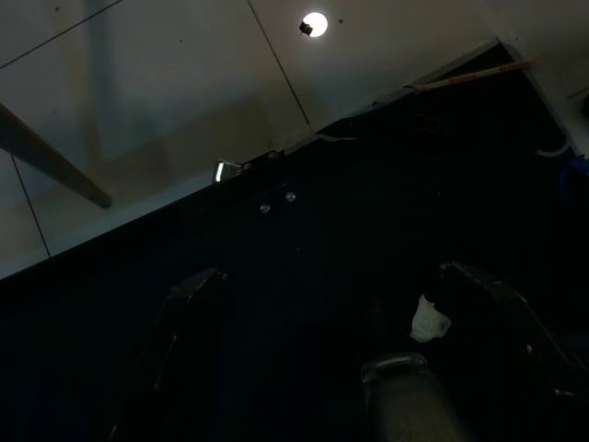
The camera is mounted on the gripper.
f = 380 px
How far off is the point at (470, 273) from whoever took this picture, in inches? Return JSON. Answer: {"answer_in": 4.1}
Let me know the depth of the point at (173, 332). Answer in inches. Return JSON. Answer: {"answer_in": 3.2}
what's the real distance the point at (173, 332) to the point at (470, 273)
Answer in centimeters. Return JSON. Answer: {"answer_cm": 8.0}
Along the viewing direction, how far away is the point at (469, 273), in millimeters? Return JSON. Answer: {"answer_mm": 105}
